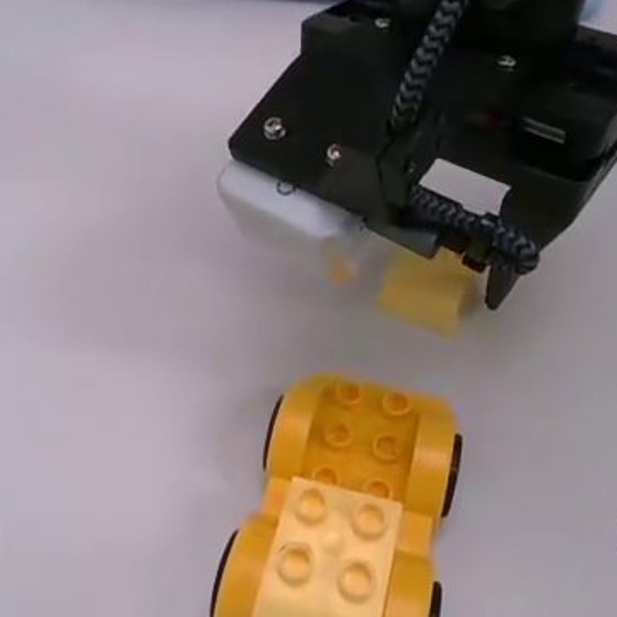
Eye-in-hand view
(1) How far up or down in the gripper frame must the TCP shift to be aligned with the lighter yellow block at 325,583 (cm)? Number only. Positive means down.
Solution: 7.3
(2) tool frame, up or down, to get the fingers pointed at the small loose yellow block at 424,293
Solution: down
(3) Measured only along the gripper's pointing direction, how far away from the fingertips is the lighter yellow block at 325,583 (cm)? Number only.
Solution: 4.7
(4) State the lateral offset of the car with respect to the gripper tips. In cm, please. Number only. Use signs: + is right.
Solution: 2.5
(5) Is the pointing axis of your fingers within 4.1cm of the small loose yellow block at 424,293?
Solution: No
